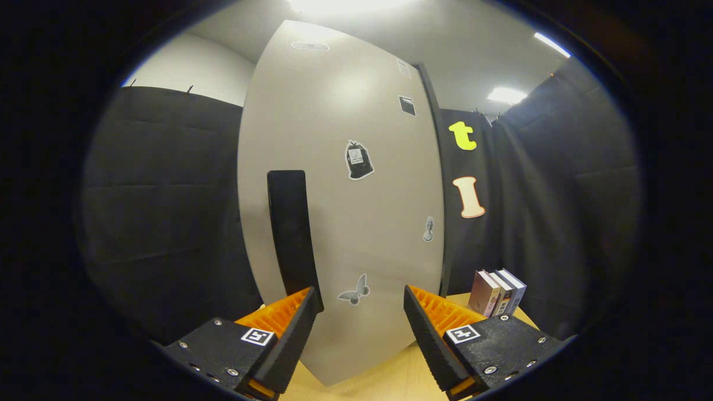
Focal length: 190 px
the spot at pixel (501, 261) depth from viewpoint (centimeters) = 87.6
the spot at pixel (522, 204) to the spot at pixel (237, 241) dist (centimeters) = 169.2
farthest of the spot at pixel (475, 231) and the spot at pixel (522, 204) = spot at pixel (475, 231)
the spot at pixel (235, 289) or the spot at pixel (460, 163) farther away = spot at pixel (460, 163)
